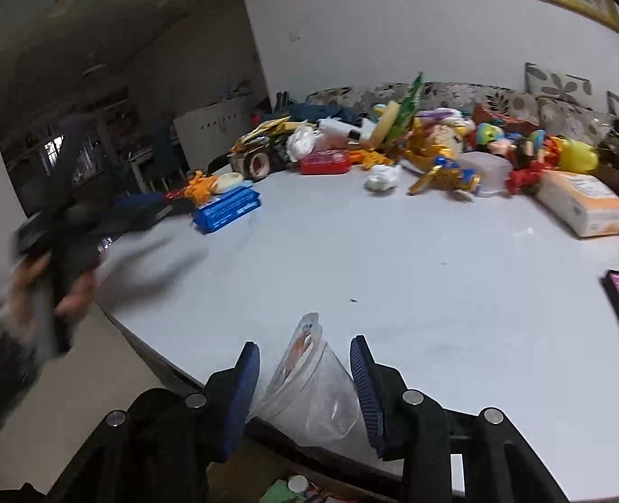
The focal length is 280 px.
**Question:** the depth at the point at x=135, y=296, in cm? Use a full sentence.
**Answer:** Measured from the camera, the point at x=135, y=296 is 29 cm away.

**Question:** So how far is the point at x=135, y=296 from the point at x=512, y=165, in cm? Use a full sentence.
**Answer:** The point at x=512, y=165 lies at a distance from the point at x=135, y=296 of about 50 cm.

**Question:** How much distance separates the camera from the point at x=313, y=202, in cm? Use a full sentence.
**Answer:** The distance from the camera to the point at x=313, y=202 is 37 cm.

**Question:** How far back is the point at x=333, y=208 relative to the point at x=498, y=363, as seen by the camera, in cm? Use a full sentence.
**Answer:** The front-to-back separation from the point at x=498, y=363 back to the point at x=333, y=208 is 21 cm.

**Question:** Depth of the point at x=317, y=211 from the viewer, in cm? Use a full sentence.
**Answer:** Relative to the camera, the point at x=317, y=211 sits at a depth of 35 cm.

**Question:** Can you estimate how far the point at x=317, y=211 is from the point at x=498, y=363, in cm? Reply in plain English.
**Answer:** Straight-line distance, the point at x=498, y=363 to the point at x=317, y=211: 27 cm.

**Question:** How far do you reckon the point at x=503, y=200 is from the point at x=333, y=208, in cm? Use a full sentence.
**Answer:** The real-world distance between the point at x=503, y=200 and the point at x=333, y=208 is approximately 22 cm.

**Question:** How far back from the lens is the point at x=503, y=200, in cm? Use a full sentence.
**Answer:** The range from the camera to the point at x=503, y=200 is 29 cm.

